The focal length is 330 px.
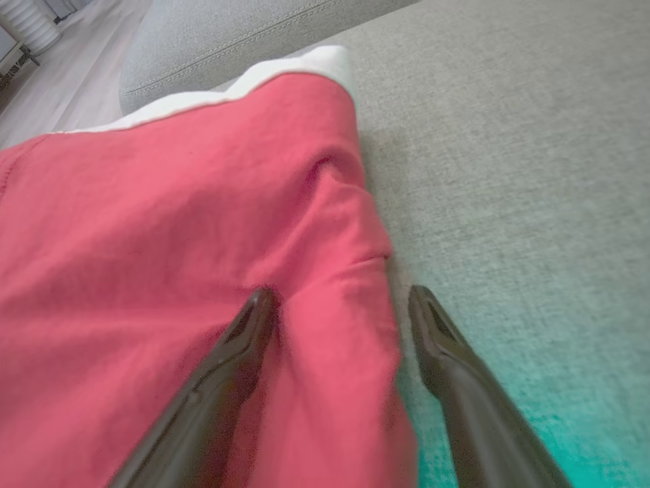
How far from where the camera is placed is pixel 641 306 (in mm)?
82

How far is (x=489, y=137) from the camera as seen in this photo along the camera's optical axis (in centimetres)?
13.1

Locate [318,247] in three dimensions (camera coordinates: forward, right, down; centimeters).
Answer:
(10.0, -0.2, 0.1)

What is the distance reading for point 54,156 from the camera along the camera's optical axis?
0.134m

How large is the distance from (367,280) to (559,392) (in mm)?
56

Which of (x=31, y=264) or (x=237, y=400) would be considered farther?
(x=31, y=264)

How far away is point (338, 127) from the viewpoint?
0.372 feet

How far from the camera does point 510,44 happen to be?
0.163m

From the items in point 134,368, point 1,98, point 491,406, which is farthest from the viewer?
point 1,98

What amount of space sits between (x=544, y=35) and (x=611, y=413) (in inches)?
6.60

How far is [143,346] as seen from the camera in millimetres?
91

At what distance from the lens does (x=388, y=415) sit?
71 mm

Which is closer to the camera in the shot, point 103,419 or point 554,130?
point 103,419

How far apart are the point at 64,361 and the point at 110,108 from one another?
63.03 inches

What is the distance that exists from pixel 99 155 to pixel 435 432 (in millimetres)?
149

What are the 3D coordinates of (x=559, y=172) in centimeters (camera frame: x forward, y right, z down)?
(11.2, 8.0, -2.4)

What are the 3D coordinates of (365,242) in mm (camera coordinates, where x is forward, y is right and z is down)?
(96, 12, 0)

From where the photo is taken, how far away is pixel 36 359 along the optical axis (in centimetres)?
9.2

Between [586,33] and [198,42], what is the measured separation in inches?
16.28

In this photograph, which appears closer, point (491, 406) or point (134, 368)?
point (491, 406)

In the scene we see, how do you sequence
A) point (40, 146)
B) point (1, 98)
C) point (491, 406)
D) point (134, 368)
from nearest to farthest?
point (491, 406)
point (134, 368)
point (40, 146)
point (1, 98)

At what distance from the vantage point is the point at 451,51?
0.580 feet

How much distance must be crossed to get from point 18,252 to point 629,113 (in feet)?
0.707
